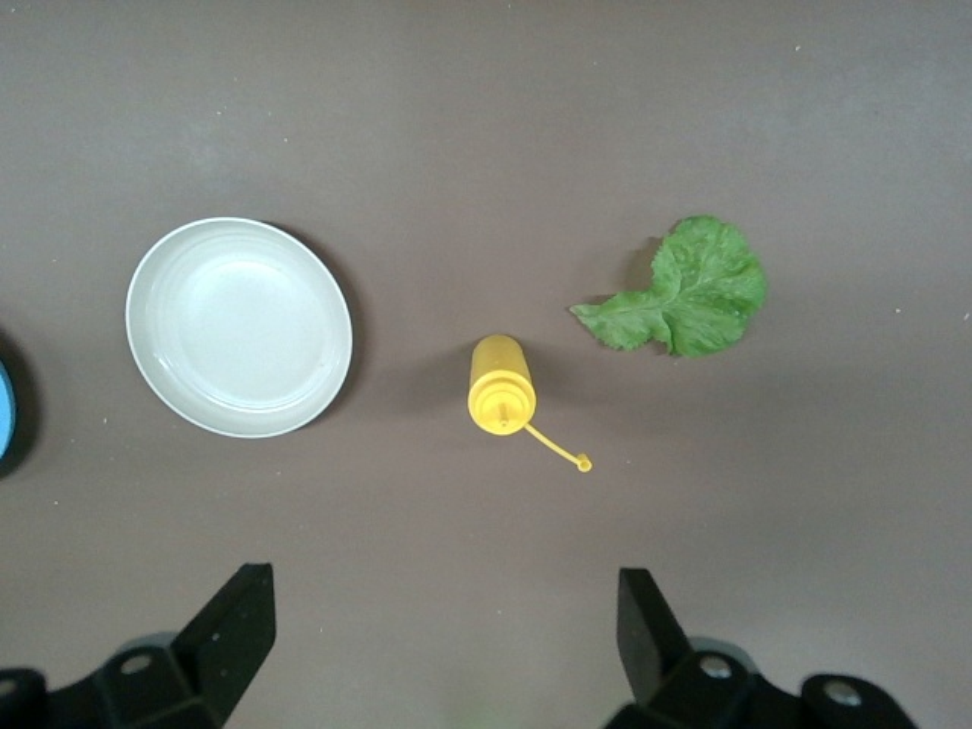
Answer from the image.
How far must I translate sideways so my jaws align with the yellow squeeze bottle at (501, 383), in cm? Return JSON. Use signs: + is right.

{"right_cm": 2.1}

Is the beige plate at (240, 327) found on the right side of the jaws from the camera's view? Return JSON.

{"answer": false}

In the eye-in-hand camera, how far vertically is the yellow squeeze bottle at (501, 383) from the gripper's approach line, in cm? Return JSON. Count up as positive.

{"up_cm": 2.1}

Fingertips to the green lettuce leaf at (685, 290): how far, in cm? Return JSON.

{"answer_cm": 42.1}

What advance is still needed to bring the fingertips level with the yellow squeeze bottle at (501, 383), in cm? Return JSON.

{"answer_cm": 24.5}

